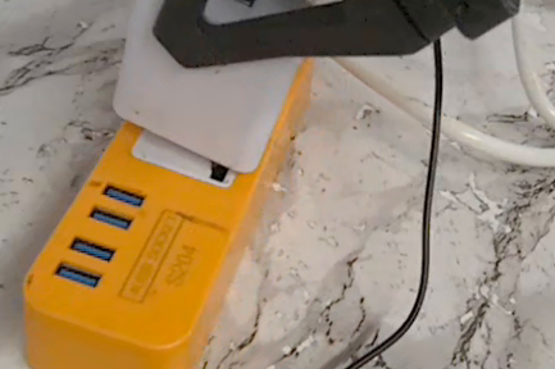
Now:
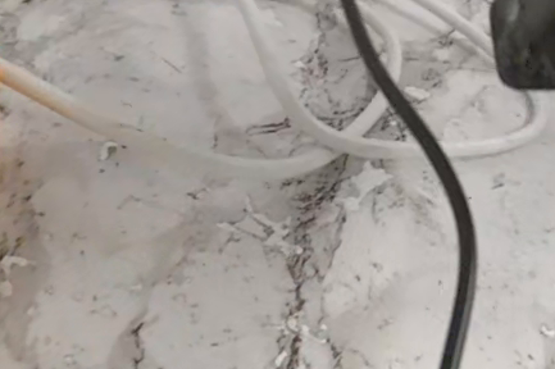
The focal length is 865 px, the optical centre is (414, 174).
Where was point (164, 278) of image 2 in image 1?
[384, 226]
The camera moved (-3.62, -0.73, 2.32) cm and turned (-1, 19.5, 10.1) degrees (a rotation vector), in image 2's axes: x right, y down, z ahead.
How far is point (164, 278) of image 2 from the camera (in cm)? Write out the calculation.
In image 1: (384, 226)
Lens distortion: small, but non-square pixels can throw off triangulation
Estimated depth ~ 29.0 cm
